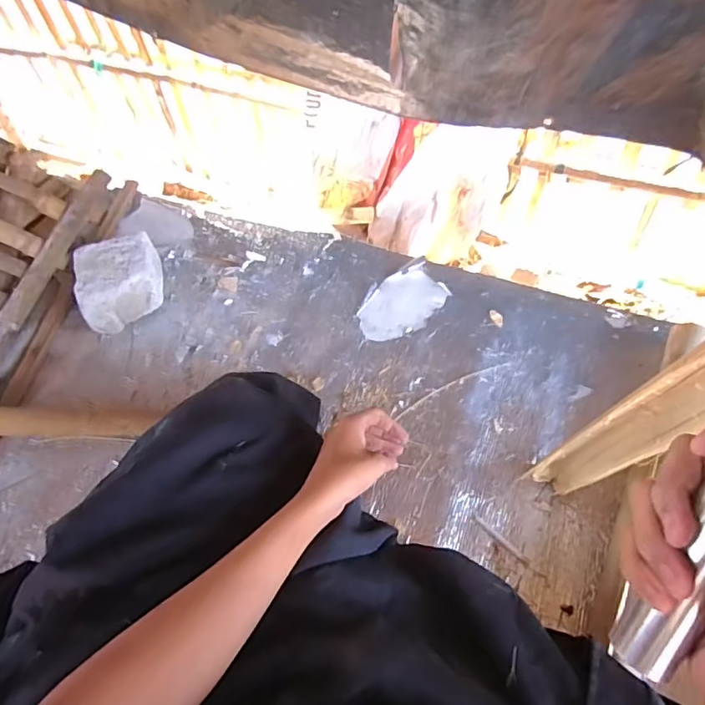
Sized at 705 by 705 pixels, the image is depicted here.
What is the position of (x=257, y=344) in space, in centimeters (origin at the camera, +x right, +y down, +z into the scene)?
(-14.5, -1.2, 79.7)

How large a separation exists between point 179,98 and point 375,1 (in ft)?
3.165

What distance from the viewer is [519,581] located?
60.0 cm

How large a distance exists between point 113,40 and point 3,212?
105.5cm

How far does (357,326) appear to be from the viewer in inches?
32.13

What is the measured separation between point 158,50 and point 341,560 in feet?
5.274

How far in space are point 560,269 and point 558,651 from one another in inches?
48.10

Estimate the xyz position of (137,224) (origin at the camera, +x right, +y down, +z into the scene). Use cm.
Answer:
(-39.1, -23.3, 94.4)

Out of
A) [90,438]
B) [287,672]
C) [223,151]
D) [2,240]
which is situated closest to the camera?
[287,672]

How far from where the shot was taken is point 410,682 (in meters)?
0.423

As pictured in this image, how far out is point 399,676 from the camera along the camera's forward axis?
1.394 ft

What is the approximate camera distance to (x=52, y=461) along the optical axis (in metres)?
0.675

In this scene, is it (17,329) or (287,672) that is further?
(17,329)

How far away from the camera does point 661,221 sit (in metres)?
1.318

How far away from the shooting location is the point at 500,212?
1.509m

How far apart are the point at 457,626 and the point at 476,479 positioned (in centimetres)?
22.0

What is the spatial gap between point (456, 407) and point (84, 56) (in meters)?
1.773

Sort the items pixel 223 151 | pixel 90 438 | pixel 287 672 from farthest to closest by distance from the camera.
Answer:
1. pixel 223 151
2. pixel 90 438
3. pixel 287 672

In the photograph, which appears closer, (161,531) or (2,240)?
(161,531)

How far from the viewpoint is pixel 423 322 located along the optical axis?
81.0 centimetres

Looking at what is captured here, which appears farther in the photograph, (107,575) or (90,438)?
(90,438)

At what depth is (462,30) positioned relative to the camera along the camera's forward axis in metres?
0.926

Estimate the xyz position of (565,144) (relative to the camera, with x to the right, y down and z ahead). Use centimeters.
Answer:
(52.6, -51.3, 128.0)
